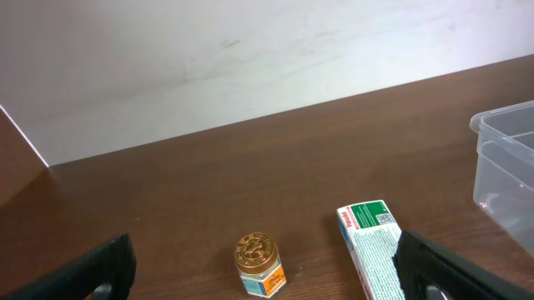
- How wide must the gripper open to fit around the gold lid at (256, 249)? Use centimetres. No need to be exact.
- 4 centimetres
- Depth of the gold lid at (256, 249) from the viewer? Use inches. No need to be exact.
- 9 inches
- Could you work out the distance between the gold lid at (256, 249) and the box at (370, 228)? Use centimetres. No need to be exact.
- 11 centimetres
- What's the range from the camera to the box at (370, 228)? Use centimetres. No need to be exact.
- 26 centimetres
